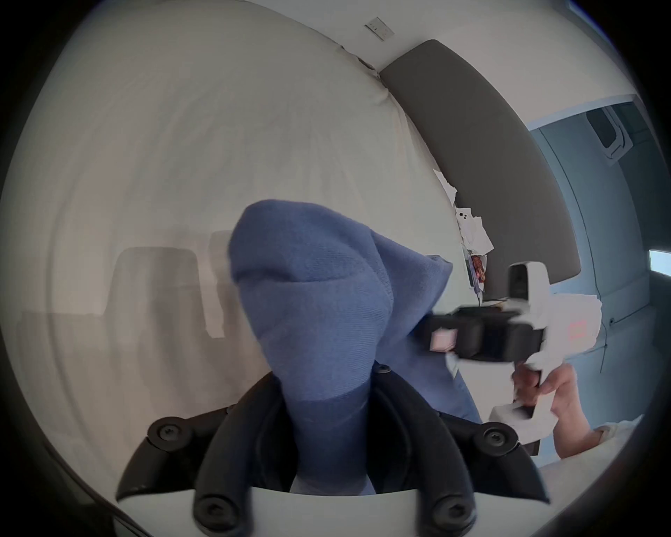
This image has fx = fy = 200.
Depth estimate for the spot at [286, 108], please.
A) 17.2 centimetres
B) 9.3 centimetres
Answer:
A
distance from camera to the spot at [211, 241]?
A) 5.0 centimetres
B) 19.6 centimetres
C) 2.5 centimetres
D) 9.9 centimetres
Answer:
D
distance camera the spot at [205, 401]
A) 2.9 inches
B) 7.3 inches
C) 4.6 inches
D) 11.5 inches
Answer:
A
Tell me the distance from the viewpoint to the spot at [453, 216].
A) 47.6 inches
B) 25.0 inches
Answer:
B
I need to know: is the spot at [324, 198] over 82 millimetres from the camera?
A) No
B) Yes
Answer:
B
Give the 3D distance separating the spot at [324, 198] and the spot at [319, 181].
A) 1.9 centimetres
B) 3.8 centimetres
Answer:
A
